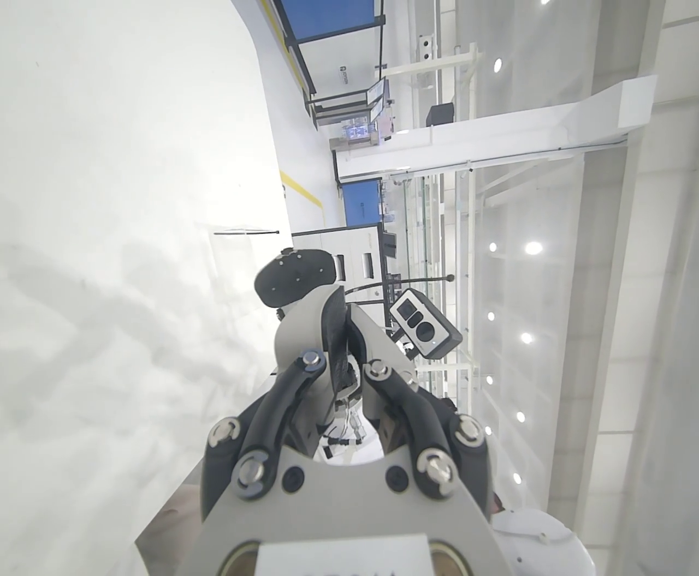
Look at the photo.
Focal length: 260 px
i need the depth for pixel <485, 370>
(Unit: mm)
Seen from the camera, pixel <485, 370> lies at a depth of 4725 millimeters.
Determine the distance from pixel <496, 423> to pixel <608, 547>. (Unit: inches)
Pixel <608, 547> lies at a distance from pixel <496, 423> of about 81.2 inches.
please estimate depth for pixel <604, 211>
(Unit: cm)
Pixel <604, 211> appears at a camera distance of 254.1 centimeters.
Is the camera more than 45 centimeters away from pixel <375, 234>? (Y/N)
Y
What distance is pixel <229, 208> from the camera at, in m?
Pixel <229, 208> has a depth from the camera of 0.323 meters.
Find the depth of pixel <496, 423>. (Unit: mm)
Looking through the camera, pixel <496, 423> is about 4615 millimeters away.
